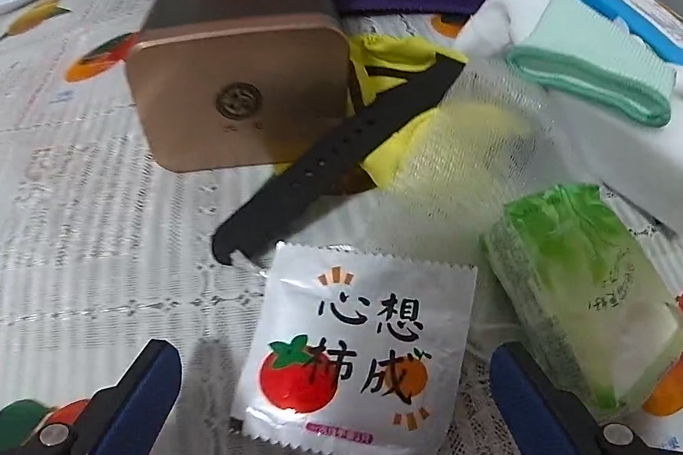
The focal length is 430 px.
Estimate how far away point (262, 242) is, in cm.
14.4
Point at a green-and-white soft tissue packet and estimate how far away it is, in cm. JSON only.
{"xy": [603, 322], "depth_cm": 10.8}
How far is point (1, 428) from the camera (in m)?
0.102
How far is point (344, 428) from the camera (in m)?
0.108
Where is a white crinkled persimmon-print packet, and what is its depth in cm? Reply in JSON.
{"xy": [351, 369], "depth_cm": 11.5}
